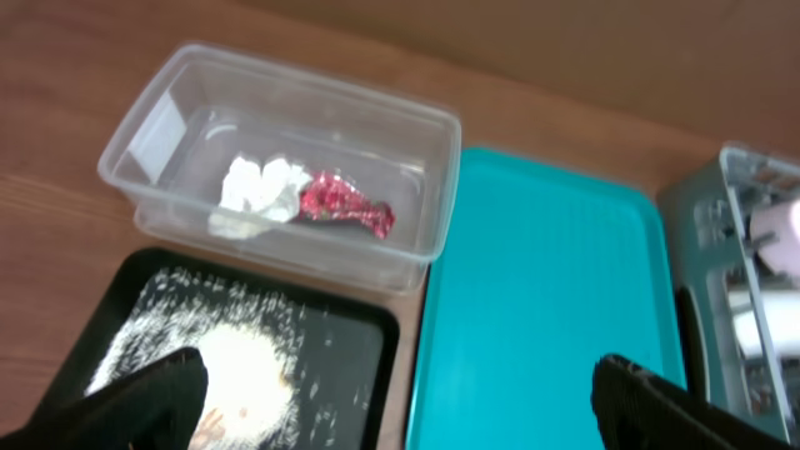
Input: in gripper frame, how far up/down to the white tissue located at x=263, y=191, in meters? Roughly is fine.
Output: Down by 0.09 meters
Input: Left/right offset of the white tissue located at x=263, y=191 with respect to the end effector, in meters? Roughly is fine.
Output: Left by 0.15 meters
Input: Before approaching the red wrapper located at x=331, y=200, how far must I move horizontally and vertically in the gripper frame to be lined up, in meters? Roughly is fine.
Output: Left by 0.08 meters, down by 0.10 meters
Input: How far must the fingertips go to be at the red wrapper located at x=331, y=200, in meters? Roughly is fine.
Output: About 0.37 meters
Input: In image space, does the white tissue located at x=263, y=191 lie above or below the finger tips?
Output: Above
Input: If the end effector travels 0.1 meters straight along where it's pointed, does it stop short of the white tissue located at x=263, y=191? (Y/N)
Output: Y
